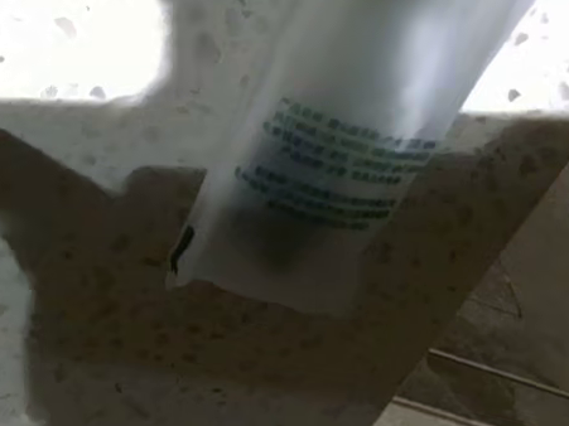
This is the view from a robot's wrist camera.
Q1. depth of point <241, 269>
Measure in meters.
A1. 0.131 m

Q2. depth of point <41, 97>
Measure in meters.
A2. 0.124 m

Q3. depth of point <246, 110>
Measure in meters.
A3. 0.125 m

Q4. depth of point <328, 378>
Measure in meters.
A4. 0.161 m

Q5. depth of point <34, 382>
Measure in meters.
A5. 0.159 m

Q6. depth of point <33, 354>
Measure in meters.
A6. 0.154 m

